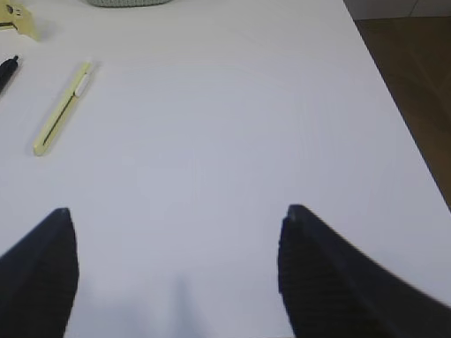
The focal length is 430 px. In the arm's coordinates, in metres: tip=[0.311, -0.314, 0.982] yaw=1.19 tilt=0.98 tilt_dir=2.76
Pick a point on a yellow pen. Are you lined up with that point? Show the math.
Yellow pen: at (81, 80)
Going straight down, the gripper lands at: (168, 328)
Gap right in the picture ≈ -0.088 m
Gap up in the picture ≈ 0.233 m
Picture right, in the arm's axes = (cos(yaw), sin(yaw)) = (cos(1.19), sin(1.19)) = (0.372, 0.928)
Picture up, in the arm's axes = (-sin(yaw), cos(yaw)) = (-0.928, 0.372)
Move = gap right * picture right + gap up * picture up = -0.088 * (0.372, 0.928) + 0.233 * (-0.928, 0.372) = (-0.249, 0.005) m
Target = tip + move = (0.311, -0.314) + (-0.249, 0.005) = (0.062, -0.309) m
Length of the move = sqrt((-0.249)^2 + 0.005^2) = 0.249 m
Lined up (within 0.02 m)? 0.249 >= 0.02, so no
